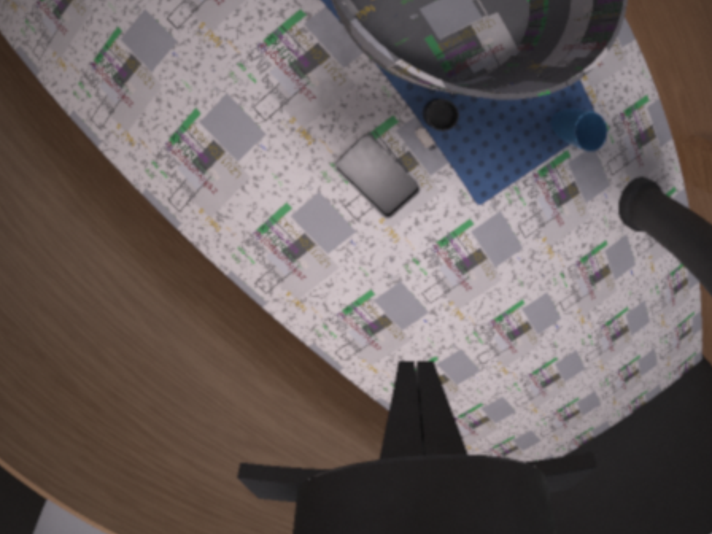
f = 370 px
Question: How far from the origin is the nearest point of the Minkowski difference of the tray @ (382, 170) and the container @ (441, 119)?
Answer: 0.059 metres

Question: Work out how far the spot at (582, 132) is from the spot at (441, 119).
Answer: 0.189 metres

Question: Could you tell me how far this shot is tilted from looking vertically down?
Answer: 28°

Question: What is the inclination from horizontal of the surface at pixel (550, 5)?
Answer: 87°

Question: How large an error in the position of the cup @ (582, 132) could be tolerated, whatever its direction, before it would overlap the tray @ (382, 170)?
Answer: 0.194 metres

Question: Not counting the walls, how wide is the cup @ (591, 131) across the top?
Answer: 0.047 metres

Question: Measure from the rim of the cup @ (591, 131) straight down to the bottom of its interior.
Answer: 0.071 metres

